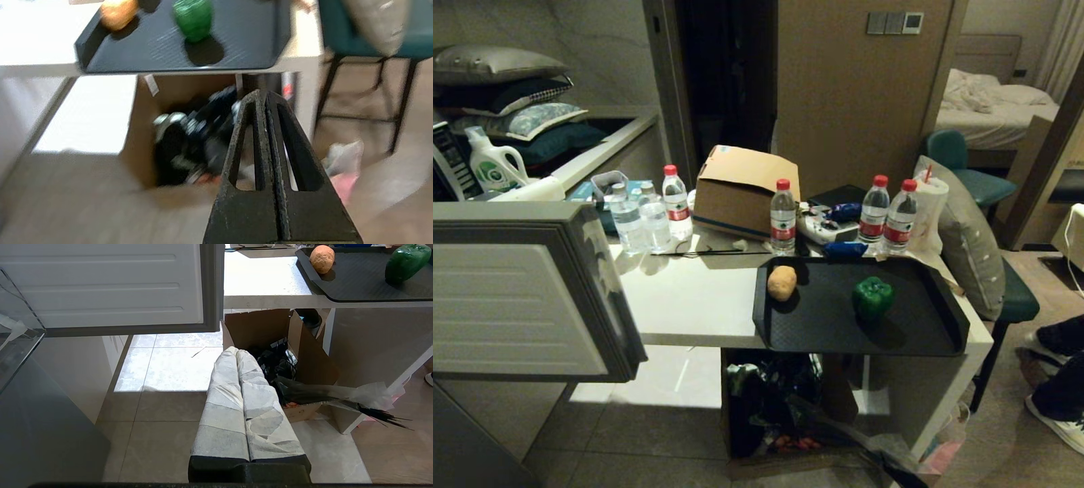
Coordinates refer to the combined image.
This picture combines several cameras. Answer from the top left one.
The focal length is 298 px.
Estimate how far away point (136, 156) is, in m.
1.057
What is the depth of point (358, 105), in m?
1.418
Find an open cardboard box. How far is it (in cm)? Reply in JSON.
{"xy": [182, 136], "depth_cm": 123.8}
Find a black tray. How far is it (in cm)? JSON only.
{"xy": [238, 45], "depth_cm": 55.5}
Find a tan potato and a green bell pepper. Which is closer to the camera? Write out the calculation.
Tan potato: pixel (118, 9), depth ≈ 61.7 cm
Green bell pepper: pixel (193, 14), depth ≈ 52.6 cm
Compare the depths: 52.6 < 61.7
Answer: green bell pepper
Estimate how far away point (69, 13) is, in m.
0.718
